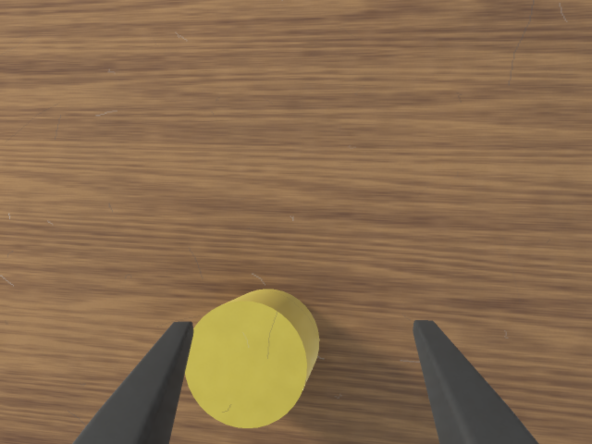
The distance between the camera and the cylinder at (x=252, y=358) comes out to 0.17 metres.
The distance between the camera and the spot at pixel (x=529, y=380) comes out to 0.20 metres.
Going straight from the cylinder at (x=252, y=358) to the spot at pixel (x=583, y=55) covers 0.17 metres.
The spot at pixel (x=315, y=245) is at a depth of 0.21 metres.
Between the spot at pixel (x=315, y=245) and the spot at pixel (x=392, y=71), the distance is 0.08 metres.
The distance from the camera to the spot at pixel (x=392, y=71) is 0.21 metres.
